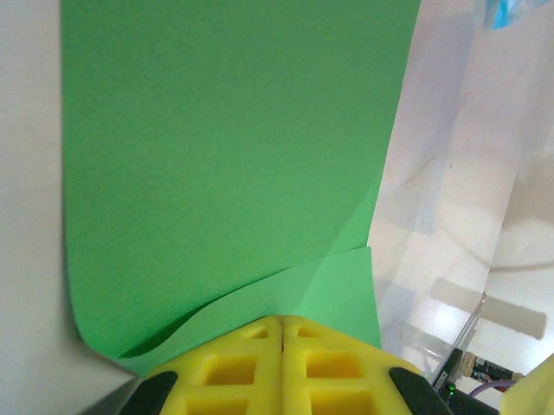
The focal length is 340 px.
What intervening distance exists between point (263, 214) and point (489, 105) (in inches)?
9.44

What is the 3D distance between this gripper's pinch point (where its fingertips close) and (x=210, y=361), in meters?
0.029

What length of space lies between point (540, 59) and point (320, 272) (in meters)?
0.466

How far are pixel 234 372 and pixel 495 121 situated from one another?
29.8 centimetres

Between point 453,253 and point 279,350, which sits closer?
point 279,350

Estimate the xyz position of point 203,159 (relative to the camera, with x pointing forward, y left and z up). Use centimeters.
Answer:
(6.3, 1.4, 0.9)

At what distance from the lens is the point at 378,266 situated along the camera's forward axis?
5.82 inches

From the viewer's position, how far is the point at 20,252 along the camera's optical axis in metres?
0.044

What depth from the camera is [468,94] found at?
0.192 meters

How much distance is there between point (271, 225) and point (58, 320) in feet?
0.151

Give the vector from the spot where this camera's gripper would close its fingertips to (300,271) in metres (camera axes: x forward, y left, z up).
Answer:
(0.002, -0.005, 0.017)

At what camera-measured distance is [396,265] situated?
0.166 m

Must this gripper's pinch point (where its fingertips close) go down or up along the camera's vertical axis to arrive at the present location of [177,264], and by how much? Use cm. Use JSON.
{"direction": "up", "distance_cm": 2.4}

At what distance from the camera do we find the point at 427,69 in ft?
0.443

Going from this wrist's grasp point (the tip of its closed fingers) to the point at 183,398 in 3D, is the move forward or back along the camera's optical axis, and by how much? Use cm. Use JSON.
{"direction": "back", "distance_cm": 3.7}

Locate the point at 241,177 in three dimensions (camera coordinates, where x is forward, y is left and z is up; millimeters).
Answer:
(71, 8, 6)

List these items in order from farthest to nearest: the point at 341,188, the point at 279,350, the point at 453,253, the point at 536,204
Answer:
the point at 536,204, the point at 453,253, the point at 341,188, the point at 279,350

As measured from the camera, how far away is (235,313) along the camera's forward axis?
0.079 meters

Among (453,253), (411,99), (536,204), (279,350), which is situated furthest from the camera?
(536,204)

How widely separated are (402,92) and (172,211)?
98 mm

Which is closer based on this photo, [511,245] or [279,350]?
[279,350]

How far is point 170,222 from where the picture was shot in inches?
2.38

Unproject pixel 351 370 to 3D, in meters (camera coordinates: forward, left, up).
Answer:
(0.071, -0.016, -0.034)

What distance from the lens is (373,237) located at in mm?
134

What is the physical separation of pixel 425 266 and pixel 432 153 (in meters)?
0.080

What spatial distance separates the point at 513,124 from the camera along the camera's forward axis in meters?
0.361

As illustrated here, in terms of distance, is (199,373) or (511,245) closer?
(199,373)
